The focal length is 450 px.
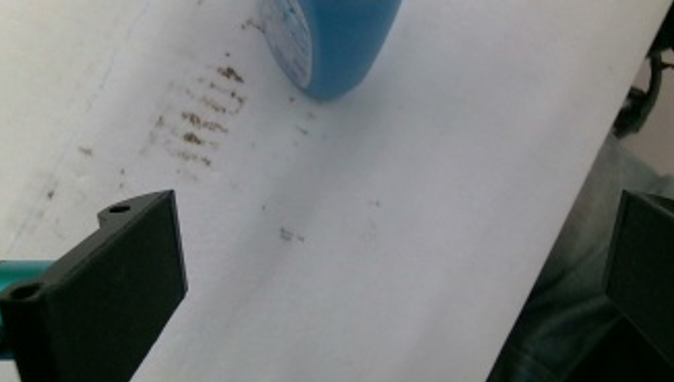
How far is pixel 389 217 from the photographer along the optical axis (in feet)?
0.949

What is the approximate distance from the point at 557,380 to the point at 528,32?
0.294 metres

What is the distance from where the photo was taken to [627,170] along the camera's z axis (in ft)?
1.255

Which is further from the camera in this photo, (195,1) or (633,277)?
(195,1)

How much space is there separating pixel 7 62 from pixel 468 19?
28.1 cm

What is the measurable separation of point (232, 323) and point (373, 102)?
0.538 ft

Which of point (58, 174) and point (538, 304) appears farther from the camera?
point (538, 304)

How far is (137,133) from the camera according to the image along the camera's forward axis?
27.2 cm

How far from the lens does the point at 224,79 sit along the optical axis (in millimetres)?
278

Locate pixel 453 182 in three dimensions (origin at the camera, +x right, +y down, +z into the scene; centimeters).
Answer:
(7.7, -0.5, 29.4)

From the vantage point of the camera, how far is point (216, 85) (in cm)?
27.7

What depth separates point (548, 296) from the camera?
0.399 m

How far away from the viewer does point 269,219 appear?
0.921 feet

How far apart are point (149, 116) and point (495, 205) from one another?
0.226m

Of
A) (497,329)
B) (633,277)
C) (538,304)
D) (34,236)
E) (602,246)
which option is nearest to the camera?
(633,277)

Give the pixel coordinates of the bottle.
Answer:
[333, 21]

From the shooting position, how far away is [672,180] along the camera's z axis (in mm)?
402

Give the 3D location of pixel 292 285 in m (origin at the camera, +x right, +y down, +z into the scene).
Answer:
(-0.028, 0.060, 0.282)
